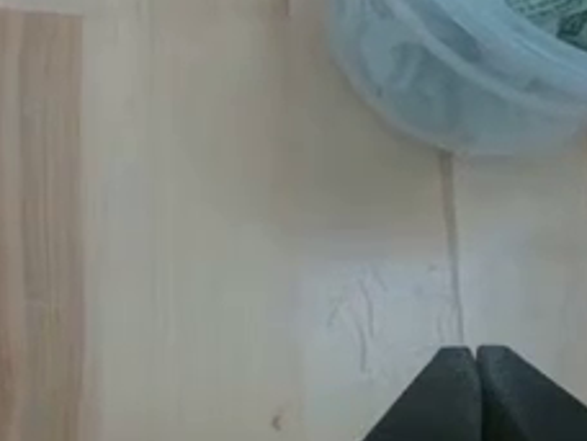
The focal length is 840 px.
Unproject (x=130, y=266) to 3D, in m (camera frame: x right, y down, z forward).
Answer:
(-0.038, 0.011, 0.204)

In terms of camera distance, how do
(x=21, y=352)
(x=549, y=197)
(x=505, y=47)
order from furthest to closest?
(x=549, y=197), (x=21, y=352), (x=505, y=47)

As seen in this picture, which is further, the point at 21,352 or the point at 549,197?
the point at 549,197

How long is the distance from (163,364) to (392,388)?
0.186 ft

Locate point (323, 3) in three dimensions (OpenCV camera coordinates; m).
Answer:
(0.009, -0.059, 0.230)

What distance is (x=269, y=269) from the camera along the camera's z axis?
211mm

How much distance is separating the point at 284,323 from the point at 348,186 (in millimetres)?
40

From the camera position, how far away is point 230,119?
21.7 centimetres

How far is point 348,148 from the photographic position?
0.728 ft

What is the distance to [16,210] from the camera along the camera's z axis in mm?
202

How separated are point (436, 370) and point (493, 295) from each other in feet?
0.426

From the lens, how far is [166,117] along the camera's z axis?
0.702ft

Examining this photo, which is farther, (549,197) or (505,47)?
(549,197)

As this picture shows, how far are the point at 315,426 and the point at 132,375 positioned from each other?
0.147 feet

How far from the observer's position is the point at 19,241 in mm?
200

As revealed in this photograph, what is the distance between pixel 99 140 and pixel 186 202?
2.5cm

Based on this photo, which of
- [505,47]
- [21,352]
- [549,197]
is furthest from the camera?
[549,197]

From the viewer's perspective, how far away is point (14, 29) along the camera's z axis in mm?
211

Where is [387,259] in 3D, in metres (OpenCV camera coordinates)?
(0.025, 0.010, 0.217)

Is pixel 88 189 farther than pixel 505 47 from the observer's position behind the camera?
Yes

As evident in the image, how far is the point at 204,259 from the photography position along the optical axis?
20.8cm

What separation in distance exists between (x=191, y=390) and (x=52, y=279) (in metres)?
0.041

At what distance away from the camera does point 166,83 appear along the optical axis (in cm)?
21.6
